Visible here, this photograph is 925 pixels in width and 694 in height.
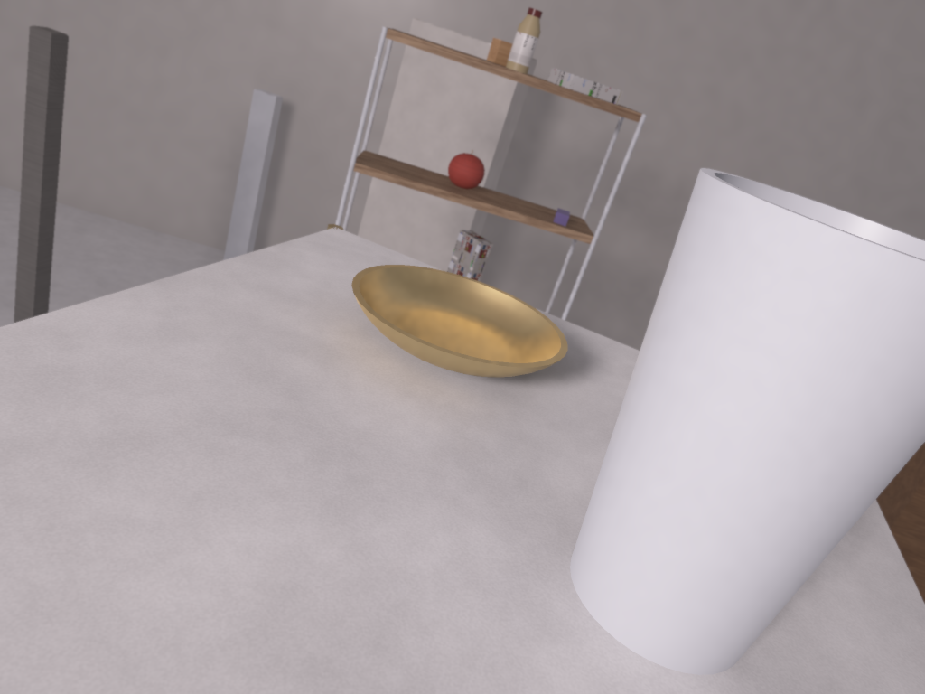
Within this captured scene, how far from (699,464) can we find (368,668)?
0.257 feet

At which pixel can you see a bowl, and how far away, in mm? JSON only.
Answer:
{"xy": [457, 321], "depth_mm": 311}

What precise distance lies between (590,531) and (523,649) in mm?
34

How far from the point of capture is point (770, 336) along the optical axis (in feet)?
0.420

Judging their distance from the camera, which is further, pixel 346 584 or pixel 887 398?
pixel 346 584

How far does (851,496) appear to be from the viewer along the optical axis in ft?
0.454

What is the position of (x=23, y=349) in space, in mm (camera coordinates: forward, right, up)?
(199, -126, -1)

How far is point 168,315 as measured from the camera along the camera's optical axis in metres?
0.243

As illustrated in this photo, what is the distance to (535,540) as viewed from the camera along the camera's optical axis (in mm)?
192

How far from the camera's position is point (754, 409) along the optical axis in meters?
0.133

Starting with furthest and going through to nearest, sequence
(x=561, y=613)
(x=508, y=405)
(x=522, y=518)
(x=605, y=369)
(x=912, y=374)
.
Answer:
(x=605, y=369)
(x=508, y=405)
(x=522, y=518)
(x=561, y=613)
(x=912, y=374)

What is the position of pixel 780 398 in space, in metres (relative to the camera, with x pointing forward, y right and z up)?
(0.130, 0.059, -0.010)

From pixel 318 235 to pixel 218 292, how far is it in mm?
109

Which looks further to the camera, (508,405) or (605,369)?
(605,369)

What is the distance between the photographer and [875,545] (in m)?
0.250

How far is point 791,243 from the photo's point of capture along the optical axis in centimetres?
12.2

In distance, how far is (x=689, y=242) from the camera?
145 mm

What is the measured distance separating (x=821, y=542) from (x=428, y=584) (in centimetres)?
8.6
